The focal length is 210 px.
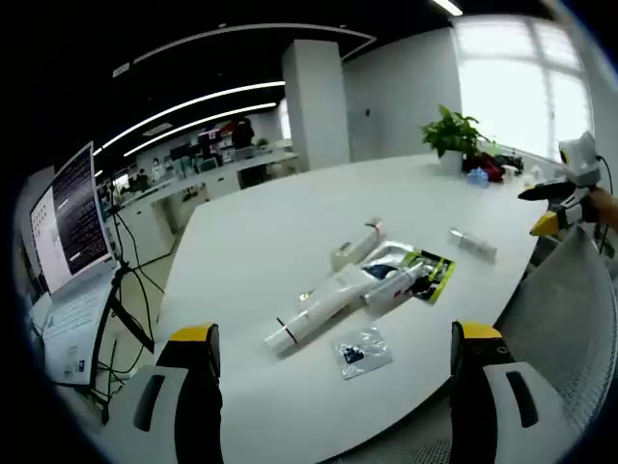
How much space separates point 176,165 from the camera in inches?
148.45

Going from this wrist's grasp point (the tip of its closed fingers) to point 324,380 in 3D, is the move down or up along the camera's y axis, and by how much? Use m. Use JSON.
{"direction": "down", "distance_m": 0.116}

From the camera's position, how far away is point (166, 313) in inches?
11.74

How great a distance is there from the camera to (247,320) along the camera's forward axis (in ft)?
0.953

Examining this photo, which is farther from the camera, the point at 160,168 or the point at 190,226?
the point at 160,168

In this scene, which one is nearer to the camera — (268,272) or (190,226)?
(268,272)

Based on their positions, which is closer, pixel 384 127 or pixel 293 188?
pixel 293 188

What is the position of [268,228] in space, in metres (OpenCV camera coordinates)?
(-0.171, -0.028, 0.570)

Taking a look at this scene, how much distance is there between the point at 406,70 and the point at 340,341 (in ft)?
9.932

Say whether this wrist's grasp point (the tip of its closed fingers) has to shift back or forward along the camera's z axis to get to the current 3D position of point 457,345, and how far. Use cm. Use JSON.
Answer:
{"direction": "back", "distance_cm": 4.5}

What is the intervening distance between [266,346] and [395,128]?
3.020 m

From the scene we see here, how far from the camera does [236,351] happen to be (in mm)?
239

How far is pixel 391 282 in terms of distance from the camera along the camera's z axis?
0.291 meters

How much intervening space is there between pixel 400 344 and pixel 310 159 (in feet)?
9.181

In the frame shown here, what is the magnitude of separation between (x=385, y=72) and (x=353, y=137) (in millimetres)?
1321

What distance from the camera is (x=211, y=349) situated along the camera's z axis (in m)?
0.079

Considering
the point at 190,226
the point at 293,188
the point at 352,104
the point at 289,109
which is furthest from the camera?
the point at 352,104

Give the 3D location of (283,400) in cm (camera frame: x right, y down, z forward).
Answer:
(-5.2, 18.6, 17.7)

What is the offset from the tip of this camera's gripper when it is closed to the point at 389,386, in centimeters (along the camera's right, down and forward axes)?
(7.2, 11.7, 5.6)

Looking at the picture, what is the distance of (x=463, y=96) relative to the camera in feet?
4.917

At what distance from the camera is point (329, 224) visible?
0.542m

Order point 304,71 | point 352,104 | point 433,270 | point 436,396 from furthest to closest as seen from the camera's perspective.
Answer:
point 352,104 → point 304,71 → point 433,270 → point 436,396

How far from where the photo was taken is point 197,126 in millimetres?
4006

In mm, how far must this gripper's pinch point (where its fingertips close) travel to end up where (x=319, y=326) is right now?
156

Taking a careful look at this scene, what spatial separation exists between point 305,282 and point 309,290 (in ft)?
0.075

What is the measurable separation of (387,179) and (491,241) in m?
0.594

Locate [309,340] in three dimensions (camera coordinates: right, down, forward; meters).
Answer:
(-0.026, 0.139, 0.253)
